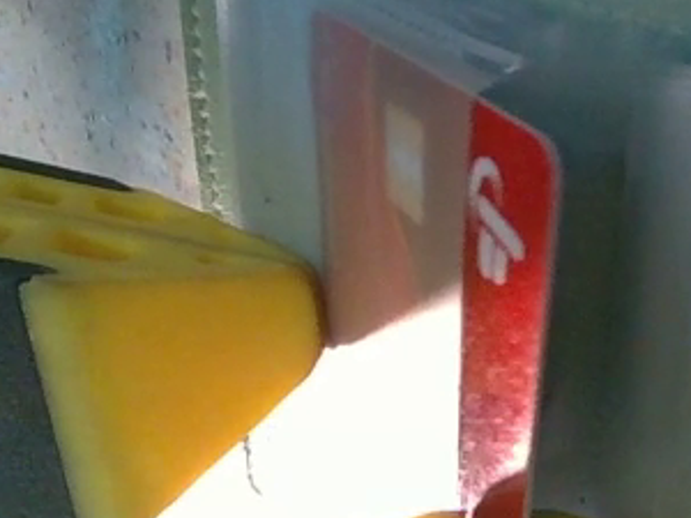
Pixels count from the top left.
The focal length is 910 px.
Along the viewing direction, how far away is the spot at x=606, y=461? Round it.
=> Close to 9cm.
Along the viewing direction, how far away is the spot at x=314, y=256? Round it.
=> Close to 13cm.
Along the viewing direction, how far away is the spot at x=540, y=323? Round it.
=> Close to 7cm.
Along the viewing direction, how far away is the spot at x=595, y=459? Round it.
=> Close to 9cm.
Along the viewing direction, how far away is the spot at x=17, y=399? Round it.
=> Close to 10cm.
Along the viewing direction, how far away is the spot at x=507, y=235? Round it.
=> Close to 7cm.
